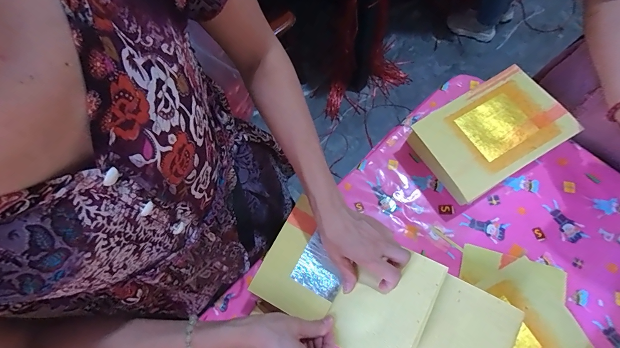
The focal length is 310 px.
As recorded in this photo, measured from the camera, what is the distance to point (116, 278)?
0.275 m

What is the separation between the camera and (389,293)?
1.410 ft

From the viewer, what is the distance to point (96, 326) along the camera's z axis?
1.106ft

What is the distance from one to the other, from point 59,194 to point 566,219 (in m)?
0.699

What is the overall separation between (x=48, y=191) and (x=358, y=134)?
52.95 inches

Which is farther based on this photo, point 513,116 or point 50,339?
point 513,116

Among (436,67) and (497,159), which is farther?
(436,67)

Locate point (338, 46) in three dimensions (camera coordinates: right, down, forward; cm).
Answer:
(11.7, -53.2, 130.2)

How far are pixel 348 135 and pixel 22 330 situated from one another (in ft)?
4.204

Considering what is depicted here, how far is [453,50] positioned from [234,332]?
1649 millimetres

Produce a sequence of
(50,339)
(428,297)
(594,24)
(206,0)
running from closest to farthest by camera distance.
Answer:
(206,0)
(50,339)
(428,297)
(594,24)

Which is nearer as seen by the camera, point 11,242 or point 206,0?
point 11,242

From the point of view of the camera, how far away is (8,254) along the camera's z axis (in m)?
0.179

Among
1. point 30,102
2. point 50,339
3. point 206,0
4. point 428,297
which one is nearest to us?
point 30,102

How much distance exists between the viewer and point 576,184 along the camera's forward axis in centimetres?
56.5

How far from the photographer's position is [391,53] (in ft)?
5.285

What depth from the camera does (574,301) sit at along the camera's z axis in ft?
1.664

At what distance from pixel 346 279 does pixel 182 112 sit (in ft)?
1.057

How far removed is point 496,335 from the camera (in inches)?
16.74

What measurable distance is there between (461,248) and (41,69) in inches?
23.16

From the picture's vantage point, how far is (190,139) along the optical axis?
0.786 ft

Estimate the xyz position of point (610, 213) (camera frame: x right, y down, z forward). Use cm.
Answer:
(51.9, 6.8, 53.9)

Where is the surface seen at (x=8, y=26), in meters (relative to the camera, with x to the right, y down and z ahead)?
(-0.129, -0.063, 0.133)
